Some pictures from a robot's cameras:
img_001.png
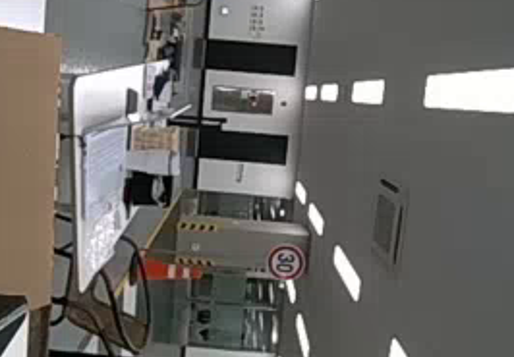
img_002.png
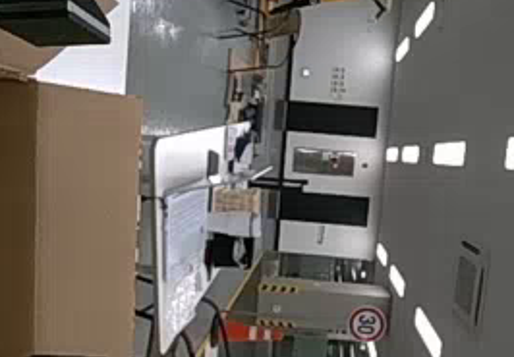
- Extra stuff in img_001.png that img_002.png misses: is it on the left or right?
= right
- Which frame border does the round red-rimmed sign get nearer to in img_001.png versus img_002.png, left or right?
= left
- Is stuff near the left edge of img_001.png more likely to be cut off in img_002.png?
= no
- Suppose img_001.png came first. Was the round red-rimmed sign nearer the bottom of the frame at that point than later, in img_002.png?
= no
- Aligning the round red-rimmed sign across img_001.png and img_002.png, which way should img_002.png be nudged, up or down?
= up
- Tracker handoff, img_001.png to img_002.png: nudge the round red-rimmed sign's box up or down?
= down
